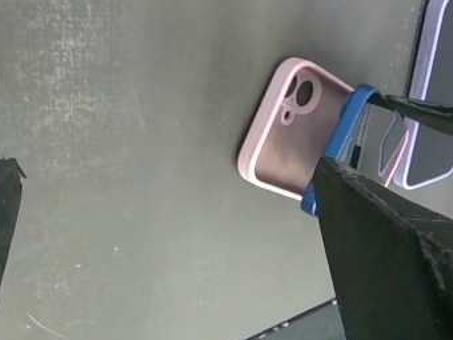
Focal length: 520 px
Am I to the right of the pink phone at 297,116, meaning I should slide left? No
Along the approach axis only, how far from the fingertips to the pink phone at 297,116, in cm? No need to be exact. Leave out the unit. 12
